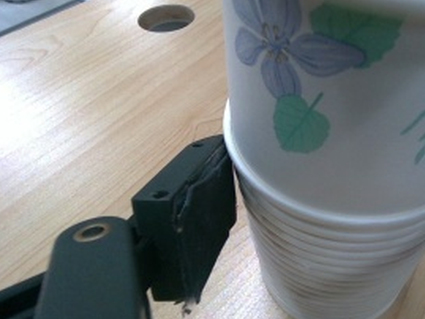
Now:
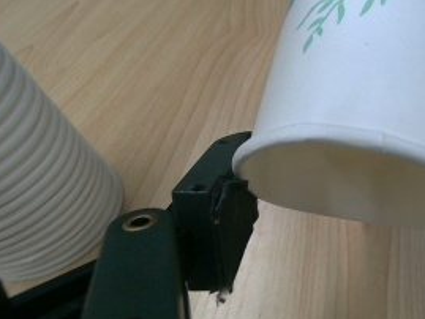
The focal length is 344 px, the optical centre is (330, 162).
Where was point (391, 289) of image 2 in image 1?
out of view
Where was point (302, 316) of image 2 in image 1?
out of view
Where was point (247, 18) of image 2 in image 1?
out of view
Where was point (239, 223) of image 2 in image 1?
on the gripper
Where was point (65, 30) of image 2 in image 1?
hidden
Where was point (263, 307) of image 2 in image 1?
out of view
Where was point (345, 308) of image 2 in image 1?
out of view
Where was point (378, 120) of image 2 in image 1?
out of view
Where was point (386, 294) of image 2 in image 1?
out of view
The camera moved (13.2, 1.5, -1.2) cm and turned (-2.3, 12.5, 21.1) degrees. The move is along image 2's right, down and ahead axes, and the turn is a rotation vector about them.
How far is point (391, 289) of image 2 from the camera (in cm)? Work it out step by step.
Match in image 1: out of view, so can't triangulate
Estimated depth ≈ 16.2 cm
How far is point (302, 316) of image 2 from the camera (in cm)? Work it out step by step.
Match in image 1: out of view, so can't triangulate
Estimated depth ≈ 15.5 cm
